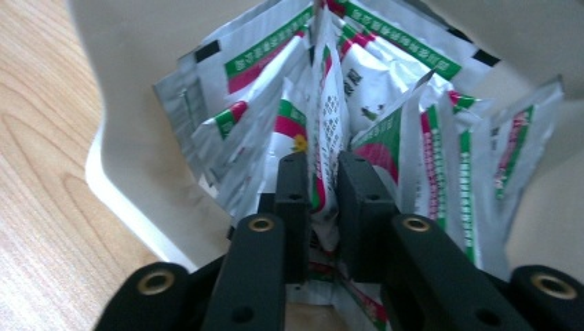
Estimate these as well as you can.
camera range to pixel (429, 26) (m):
0.13
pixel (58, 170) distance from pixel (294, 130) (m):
0.13
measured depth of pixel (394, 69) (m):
0.13
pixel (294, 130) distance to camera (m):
0.10
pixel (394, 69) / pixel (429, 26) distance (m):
0.02
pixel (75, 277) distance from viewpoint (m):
0.13
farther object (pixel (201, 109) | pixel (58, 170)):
pixel (58, 170)
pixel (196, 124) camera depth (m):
0.11
